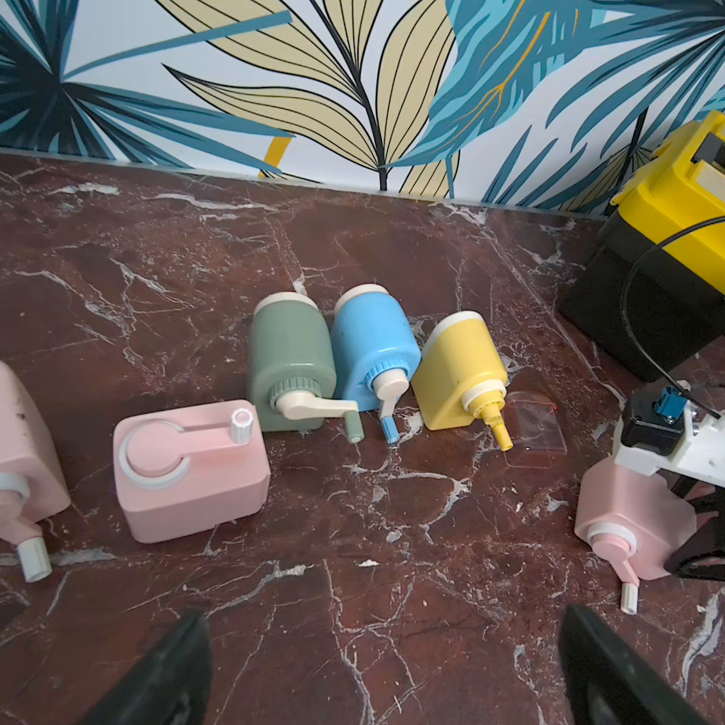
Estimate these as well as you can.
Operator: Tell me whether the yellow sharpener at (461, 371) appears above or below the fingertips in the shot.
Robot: above
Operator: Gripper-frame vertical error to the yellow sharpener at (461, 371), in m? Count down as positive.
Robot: 0.06
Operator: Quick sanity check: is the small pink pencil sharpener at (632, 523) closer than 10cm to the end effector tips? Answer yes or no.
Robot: no
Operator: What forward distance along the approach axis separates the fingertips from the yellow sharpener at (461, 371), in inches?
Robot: 9
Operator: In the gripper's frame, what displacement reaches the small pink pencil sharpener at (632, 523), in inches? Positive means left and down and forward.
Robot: (-8, 6, 7)
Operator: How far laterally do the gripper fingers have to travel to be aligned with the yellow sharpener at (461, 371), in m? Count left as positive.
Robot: -0.06
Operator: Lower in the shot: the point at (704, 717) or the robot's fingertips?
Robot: the point at (704, 717)
